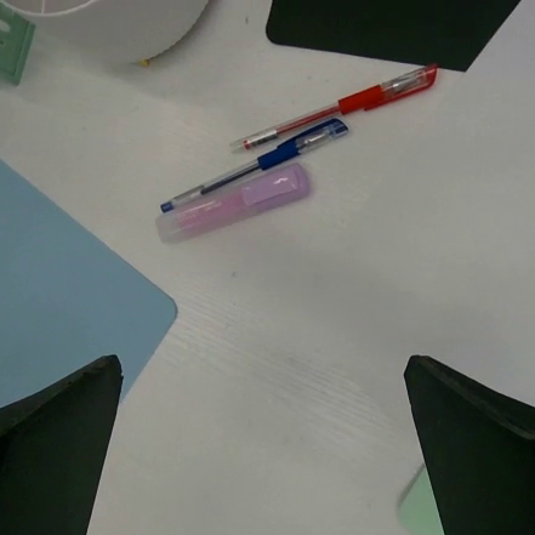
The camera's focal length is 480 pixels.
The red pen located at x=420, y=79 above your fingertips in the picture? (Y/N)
Y

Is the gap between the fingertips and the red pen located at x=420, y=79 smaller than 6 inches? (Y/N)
N

